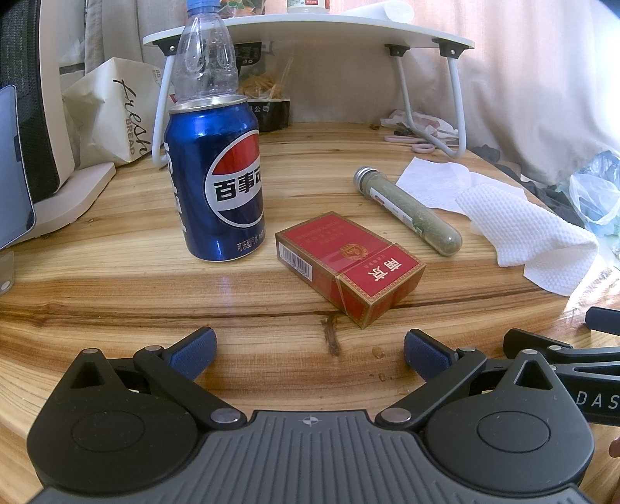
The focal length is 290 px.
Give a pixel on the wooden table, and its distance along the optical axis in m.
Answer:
[116, 287], 0.183 m

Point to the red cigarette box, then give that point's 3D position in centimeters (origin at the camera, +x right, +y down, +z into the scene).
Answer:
(348,264), at (2.3, 0.1, 16.8)

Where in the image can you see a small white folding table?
[310, 27]

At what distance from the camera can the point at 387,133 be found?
54.9 centimetres

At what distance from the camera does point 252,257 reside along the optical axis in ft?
0.692

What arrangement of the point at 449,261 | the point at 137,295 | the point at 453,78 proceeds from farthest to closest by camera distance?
the point at 453,78
the point at 449,261
the point at 137,295

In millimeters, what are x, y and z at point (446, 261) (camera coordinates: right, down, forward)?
(108, -1, 212)

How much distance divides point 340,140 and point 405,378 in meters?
0.446

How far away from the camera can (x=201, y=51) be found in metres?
0.198

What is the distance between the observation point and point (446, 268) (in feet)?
0.669

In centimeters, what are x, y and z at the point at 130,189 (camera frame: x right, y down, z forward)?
(-24.1, -9.8, 32.8)

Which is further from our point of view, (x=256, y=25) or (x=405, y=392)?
(x=256, y=25)

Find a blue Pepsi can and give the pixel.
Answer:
[217,178]

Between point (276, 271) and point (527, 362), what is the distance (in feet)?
0.529

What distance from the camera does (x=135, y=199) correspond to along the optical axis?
303mm

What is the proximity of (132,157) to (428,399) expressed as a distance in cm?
51.8

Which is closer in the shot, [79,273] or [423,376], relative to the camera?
[423,376]

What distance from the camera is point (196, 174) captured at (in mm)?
158

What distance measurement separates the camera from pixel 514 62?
45.0 centimetres

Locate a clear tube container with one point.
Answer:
[410,211]

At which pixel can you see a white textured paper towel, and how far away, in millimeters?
[522, 229], 185 millimeters

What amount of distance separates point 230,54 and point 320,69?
1.252 ft

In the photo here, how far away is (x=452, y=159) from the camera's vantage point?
428mm
